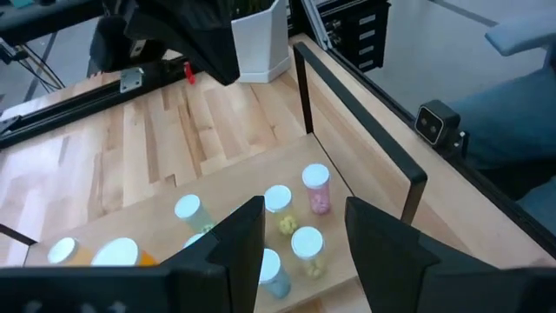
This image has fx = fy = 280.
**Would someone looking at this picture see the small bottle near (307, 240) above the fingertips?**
no

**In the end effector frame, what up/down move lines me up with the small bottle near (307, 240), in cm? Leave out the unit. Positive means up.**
-8.7

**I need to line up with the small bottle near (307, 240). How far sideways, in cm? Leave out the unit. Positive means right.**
1.2

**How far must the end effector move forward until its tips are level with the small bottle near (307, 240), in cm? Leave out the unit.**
9.9

